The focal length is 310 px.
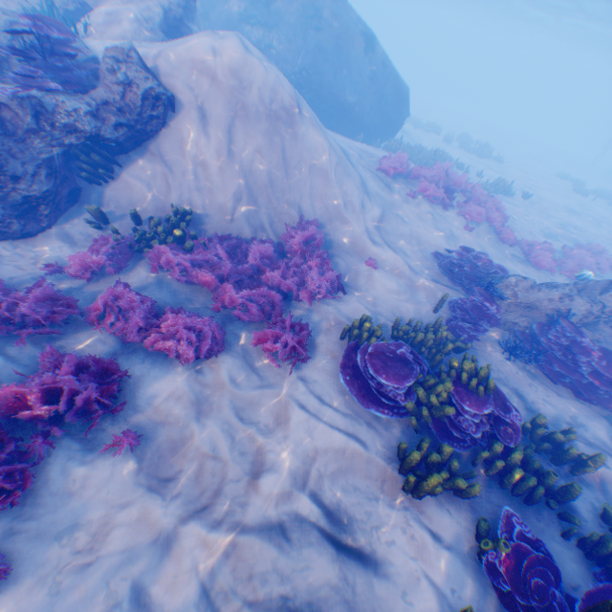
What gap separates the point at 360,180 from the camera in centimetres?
1085

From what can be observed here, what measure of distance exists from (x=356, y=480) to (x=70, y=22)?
1593 centimetres

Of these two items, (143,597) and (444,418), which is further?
(444,418)

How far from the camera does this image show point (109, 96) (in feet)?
22.4

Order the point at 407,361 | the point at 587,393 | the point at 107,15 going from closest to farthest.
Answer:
1. the point at 407,361
2. the point at 587,393
3. the point at 107,15

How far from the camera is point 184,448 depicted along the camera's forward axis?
15.0 ft

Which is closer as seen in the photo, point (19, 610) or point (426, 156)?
point (19, 610)

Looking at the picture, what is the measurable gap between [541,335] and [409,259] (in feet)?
13.6

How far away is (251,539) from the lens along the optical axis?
4.00m

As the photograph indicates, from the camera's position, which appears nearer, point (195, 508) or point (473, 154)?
point (195, 508)

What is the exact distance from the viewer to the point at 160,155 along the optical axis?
303 inches

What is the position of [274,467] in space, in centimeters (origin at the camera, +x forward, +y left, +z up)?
(472, 48, -249)

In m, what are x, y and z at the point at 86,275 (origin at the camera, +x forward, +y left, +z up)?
(6.30, 4.52, 0.62)

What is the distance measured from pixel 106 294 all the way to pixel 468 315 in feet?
28.1

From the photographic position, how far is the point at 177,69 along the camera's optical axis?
7.58m

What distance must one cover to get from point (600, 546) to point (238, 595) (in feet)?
16.8

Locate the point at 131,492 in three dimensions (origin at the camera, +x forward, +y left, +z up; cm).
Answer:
(404, 231, -247)

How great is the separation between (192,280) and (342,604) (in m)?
6.12

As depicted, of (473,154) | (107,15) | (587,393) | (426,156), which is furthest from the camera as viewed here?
(473,154)

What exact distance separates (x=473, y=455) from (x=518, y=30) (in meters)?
74.5

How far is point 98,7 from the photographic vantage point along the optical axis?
34.9 ft

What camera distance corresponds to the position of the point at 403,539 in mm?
4312

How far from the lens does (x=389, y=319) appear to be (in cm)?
792
